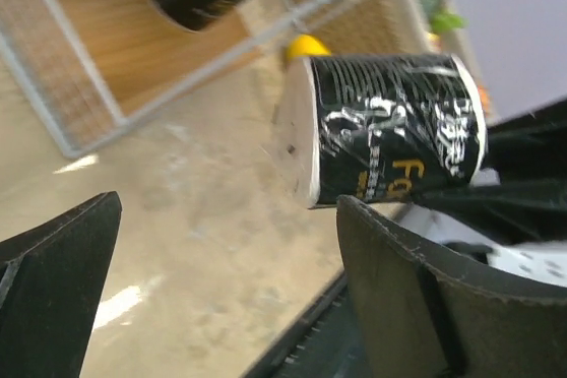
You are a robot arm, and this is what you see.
At what distance from the camera does the roll @ [371, 128] appear? Use millimetres. Maybe 221 mm.
is the roll @ [371, 128] more right than the gripper fingers yes
